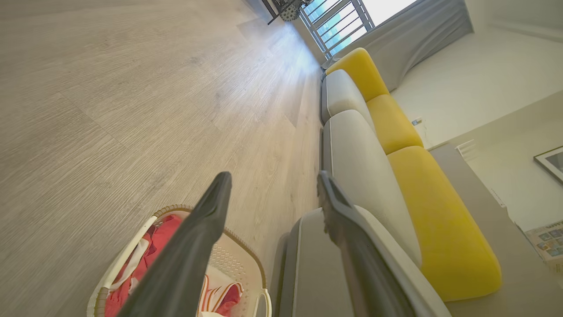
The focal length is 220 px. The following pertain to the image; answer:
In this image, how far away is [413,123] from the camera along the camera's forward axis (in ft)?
8.096

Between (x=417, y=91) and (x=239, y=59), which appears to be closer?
(x=239, y=59)

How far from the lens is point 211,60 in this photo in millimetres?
1013

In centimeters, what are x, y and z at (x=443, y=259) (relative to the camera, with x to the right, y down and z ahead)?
(86.9, 57.8, 110.0)

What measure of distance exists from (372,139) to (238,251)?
1299mm

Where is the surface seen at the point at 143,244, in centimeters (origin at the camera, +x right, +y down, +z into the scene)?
(-22.6, 15.5, 35.0)

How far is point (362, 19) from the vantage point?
127.08 inches

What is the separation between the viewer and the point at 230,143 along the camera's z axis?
0.848 meters

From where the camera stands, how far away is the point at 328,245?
0.624m

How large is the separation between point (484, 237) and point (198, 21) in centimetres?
190.5

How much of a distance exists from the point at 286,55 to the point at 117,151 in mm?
1901

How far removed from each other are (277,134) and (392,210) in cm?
68.1

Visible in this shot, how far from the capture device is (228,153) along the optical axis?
2.654 ft

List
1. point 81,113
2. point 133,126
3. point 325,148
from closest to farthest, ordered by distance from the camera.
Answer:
point 81,113 < point 133,126 < point 325,148

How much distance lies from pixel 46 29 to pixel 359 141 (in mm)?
1408

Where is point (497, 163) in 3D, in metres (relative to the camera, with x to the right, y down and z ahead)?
(1.964, 0.110, 1.852)

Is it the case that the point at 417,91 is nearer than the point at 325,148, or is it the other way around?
the point at 325,148

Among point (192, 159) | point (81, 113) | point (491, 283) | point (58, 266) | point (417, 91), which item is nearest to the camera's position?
point (58, 266)

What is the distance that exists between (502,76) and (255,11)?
258.3cm

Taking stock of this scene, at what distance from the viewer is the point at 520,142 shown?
1835mm

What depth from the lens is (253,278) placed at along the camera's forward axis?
0.489m

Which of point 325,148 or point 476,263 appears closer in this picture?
point 476,263

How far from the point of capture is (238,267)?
50.2cm
